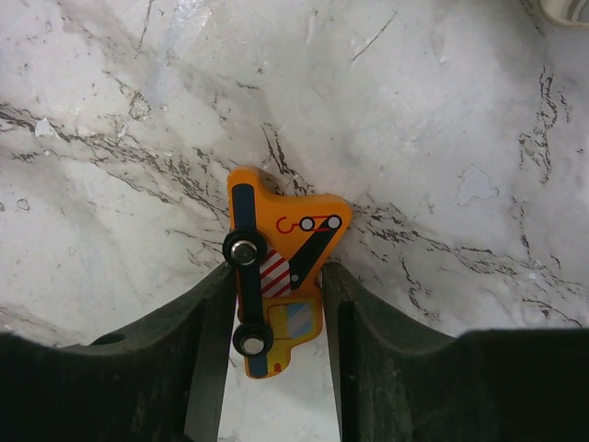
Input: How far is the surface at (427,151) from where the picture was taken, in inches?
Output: 5.5 inches
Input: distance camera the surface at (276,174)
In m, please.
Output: 0.148 meters
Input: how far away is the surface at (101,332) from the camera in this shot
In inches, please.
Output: 7.0 inches
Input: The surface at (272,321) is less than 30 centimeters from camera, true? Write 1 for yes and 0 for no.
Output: 1
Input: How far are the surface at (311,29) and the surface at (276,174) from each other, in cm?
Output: 5.5 centimeters
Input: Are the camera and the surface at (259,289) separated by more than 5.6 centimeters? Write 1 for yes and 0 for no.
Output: 1
